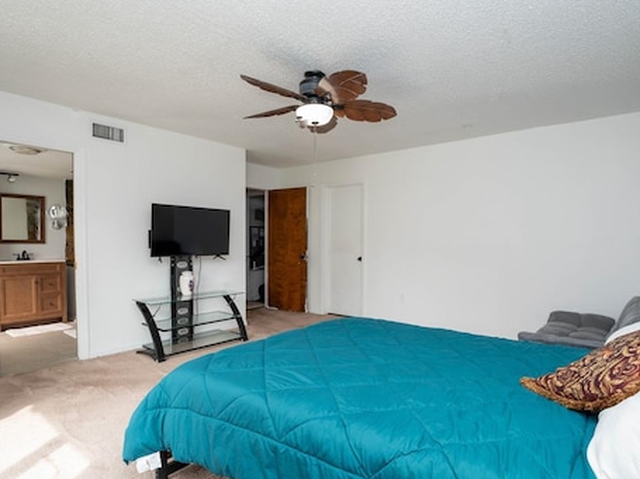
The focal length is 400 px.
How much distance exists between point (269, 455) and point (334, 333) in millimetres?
1093

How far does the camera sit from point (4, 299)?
17.5ft

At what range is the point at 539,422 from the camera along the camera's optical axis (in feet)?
4.04

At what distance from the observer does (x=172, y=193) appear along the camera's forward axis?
4.75 metres

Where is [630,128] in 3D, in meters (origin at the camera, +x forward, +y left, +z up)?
(3.62, -2.92, 1.04)

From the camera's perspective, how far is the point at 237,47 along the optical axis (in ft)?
8.56

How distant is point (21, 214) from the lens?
616 cm

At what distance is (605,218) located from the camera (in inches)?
148

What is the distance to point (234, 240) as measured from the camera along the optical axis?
213 inches

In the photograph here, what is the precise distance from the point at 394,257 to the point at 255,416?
4.10 metres

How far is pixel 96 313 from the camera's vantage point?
4151mm

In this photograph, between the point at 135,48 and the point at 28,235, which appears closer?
the point at 135,48

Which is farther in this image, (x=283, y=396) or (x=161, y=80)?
(x=161, y=80)

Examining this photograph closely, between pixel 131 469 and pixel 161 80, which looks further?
pixel 161 80

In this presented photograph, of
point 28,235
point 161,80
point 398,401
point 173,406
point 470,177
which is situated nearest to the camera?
point 398,401

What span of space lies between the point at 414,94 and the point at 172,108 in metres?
2.23

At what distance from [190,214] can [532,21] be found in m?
3.77

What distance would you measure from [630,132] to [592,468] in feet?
12.4

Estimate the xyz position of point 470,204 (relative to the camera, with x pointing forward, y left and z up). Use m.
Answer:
(4.67, -1.80, 0.41)

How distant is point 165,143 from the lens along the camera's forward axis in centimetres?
468

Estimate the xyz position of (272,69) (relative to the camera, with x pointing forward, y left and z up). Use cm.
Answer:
(290, 33, 120)

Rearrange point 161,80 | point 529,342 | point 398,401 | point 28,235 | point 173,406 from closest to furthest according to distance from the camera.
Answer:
1. point 398,401
2. point 173,406
3. point 529,342
4. point 161,80
5. point 28,235

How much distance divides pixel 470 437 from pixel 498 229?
369 centimetres
